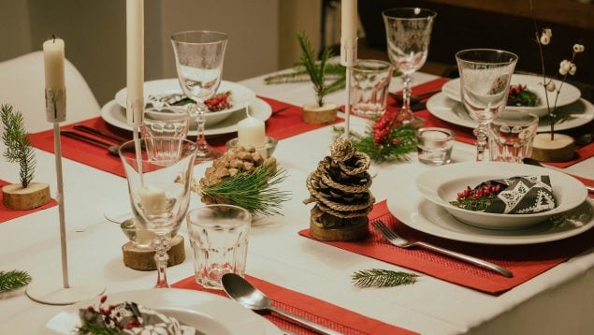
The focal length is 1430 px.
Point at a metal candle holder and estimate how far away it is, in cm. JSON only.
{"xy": [48, 285], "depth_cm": 172.5}
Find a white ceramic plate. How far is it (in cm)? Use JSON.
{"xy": [484, 171], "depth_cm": 200.2}
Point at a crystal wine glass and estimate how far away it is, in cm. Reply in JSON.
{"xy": [159, 190], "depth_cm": 165.4}
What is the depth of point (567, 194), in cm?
189.4
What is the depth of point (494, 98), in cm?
202.2
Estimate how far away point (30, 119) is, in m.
2.478
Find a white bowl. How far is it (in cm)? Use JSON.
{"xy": [175, 88], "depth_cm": 243.3}
